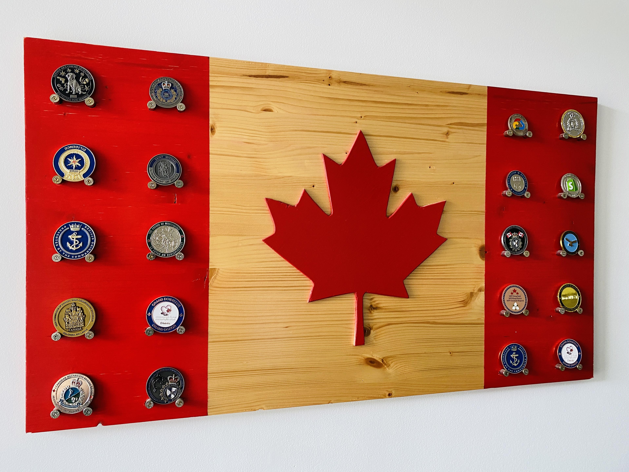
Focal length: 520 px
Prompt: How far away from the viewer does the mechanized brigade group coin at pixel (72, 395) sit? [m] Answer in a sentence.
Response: It's 0.560 m away.

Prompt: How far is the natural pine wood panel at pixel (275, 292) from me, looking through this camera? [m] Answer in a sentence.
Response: I'd estimate 0.617 m.

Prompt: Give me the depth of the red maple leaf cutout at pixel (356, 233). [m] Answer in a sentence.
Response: I'd say 0.634 m.

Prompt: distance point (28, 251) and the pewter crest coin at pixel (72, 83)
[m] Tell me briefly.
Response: Looks like 0.187 m.

